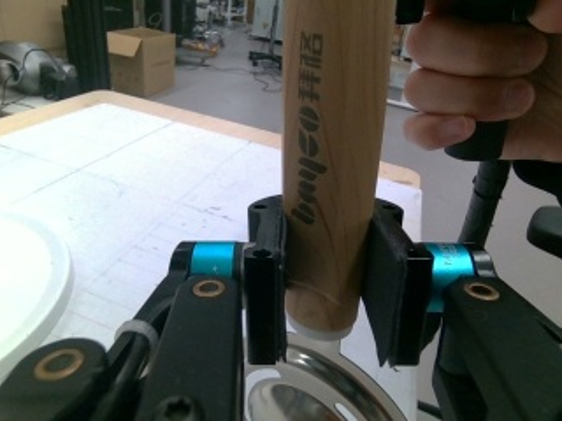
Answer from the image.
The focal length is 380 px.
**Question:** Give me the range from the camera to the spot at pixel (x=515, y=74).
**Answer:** 136 millimeters.

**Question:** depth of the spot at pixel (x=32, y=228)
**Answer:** 313 millimeters.

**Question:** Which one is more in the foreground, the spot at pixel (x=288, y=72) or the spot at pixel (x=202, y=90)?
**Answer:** The spot at pixel (x=288, y=72).

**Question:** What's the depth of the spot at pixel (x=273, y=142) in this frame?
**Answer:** 579 millimeters.

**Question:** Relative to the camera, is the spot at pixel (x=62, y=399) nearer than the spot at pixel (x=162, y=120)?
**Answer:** Yes.

